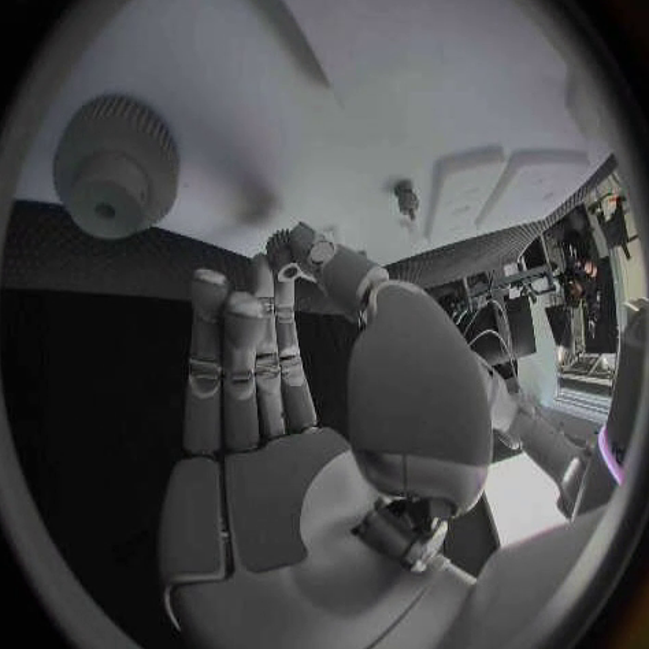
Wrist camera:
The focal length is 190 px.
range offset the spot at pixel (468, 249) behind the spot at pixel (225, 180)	18.9cm
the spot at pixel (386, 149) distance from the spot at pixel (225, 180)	8.7cm
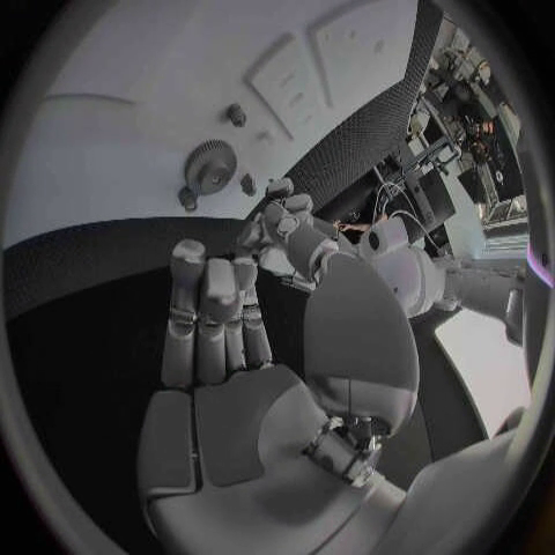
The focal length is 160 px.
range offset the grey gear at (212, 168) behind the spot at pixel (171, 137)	4.0cm
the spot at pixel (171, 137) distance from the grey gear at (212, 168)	4.9cm
